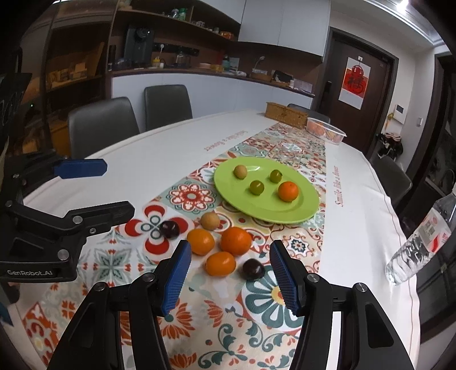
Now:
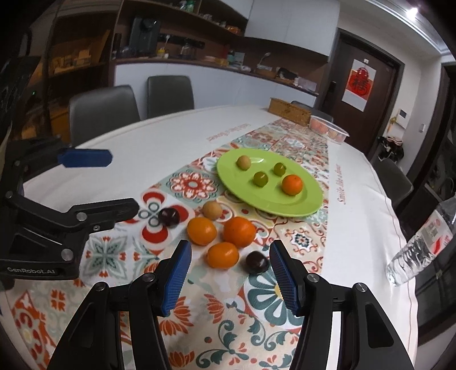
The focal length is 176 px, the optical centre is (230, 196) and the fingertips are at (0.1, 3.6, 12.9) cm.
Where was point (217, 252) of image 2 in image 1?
[215, 261]
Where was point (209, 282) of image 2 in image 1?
[208, 289]
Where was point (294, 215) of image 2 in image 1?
[290, 221]
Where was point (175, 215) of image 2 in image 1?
[175, 228]
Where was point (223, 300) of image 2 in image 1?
[222, 305]
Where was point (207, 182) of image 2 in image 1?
[205, 193]
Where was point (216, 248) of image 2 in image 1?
[214, 257]
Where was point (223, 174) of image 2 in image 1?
[220, 185]
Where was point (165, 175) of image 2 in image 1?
[165, 188]
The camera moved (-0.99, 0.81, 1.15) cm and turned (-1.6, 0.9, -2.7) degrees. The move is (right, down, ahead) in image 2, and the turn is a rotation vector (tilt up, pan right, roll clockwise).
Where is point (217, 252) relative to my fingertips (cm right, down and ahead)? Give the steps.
Same point in image 1: (215, 261)
Lens distortion: small
With the camera's turn undone = (215, 261) rotated by (1.6, -0.9, 2.7) degrees = (209, 255)
Disparity in x = 209 - 217 = -8 px, too small to triangulate
Depth ≈ 17.8 cm
Right of the camera ≈ -1.4 cm
Down from the camera ≈ 5.9 cm
From the fingertips = (right, down, depth) - fingertips = (-1.4, 5.9, 17.8) - (0.1, 3.6, 12.9) = (-1.5, 2.3, 4.9) cm
Would closing now pinch that exact spot? no
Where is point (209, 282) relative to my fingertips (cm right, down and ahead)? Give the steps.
Same point in image 1: (208, 289)
Lens distortion: too large to triangulate
Depth ≈ 17.3 cm
Right of the camera ≈ -2.3 cm
Down from the camera ≈ 9.3 cm
From the fingertips = (right, down, depth) - fingertips = (-2.3, 9.3, 17.3) - (0.1, 3.6, 12.9) = (-2.4, 5.7, 4.4) cm
Would closing now pinch that exact spot? no
